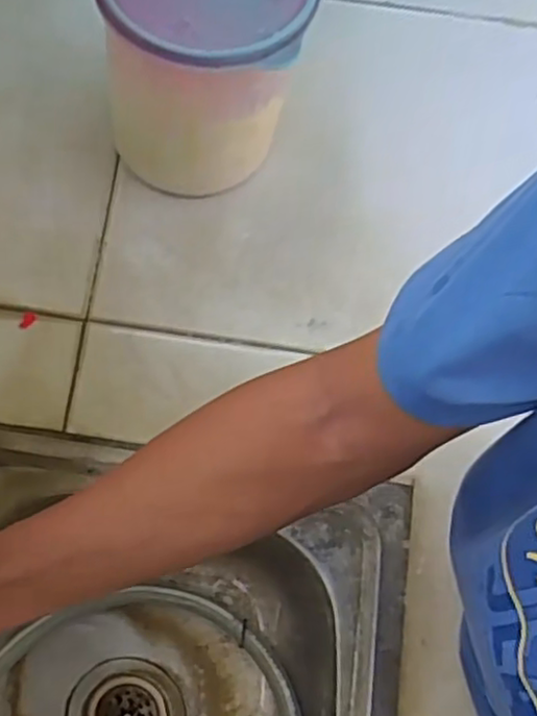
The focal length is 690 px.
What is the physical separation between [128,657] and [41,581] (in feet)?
0.90

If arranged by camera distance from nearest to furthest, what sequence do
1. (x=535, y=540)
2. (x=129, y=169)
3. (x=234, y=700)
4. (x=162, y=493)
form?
(x=535, y=540) < (x=162, y=493) < (x=234, y=700) < (x=129, y=169)

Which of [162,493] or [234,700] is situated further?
[234,700]

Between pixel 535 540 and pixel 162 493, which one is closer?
pixel 535 540

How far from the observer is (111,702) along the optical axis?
62.8 cm

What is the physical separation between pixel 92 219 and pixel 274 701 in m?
0.48

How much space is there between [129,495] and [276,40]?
0.36m

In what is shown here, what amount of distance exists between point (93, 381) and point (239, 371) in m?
0.13

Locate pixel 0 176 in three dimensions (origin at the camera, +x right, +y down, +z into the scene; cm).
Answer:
(-25.8, -16.4, 68.2)

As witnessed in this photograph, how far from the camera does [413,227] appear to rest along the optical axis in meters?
0.73

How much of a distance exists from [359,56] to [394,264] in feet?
0.69

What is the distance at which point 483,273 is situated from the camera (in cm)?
31.7

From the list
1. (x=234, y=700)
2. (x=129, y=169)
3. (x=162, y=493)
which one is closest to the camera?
(x=162, y=493)

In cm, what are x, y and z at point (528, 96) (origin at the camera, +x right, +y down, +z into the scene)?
(22.7, -22.4, 78.5)

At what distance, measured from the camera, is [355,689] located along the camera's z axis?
1.695ft

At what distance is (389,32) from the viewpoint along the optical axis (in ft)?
2.69

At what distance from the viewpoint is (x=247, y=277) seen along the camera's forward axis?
2.202ft

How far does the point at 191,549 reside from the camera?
0.38m

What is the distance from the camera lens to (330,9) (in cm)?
81.0

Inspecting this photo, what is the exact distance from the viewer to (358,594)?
0.55m

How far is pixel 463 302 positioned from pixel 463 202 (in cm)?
45.2

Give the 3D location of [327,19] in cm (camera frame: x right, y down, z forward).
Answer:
(4.4, -31.0, 80.0)
